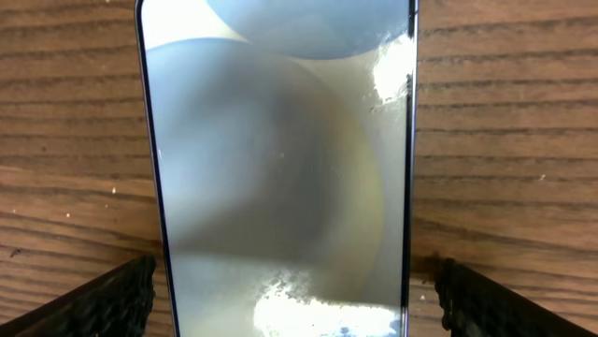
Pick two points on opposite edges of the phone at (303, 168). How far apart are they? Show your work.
Actual span: about 8.1 cm
Opposite edges: (154, 168), (411, 168)
Span in the image = 411 - 154 = 257 px
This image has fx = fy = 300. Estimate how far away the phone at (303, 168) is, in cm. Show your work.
Distance = focal length * actual span / span in the image = 300 * 8.1 / 257 = 9.5 cm
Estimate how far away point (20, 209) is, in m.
0.103
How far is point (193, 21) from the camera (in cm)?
8.7
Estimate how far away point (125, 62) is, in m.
0.092
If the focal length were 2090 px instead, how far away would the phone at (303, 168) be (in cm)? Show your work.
Distance = focal length * actual span / span in the image = 2090 * 8.1 / 257 = 65.9 cm
